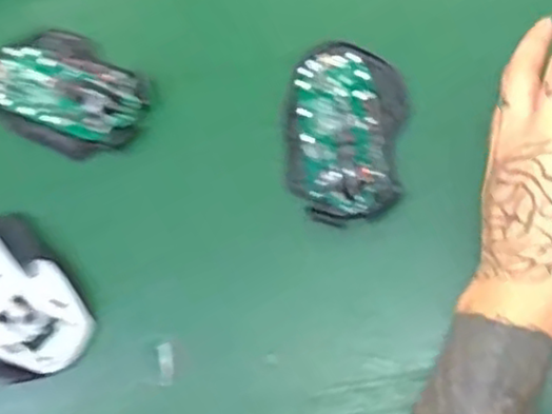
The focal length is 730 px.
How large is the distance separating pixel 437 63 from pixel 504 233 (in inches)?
14.90

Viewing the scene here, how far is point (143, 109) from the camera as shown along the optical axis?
481 millimetres

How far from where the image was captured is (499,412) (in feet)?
0.980

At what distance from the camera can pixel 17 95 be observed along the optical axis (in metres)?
0.507

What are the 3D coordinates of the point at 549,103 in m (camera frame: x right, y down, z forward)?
(0.132, -0.050, 0.334)

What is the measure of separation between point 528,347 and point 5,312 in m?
0.289

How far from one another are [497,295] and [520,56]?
0.138 meters

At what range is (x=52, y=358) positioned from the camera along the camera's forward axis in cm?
44.0

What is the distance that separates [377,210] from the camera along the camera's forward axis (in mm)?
422

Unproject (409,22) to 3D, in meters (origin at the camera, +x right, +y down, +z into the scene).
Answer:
(0.126, -0.170, 0.665)

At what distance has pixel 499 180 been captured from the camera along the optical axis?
0.344m

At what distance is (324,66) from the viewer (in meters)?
0.451

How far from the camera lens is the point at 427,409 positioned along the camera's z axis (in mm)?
316

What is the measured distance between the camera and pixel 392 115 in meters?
0.434

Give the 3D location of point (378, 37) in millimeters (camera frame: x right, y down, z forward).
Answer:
(100, -159, 680)
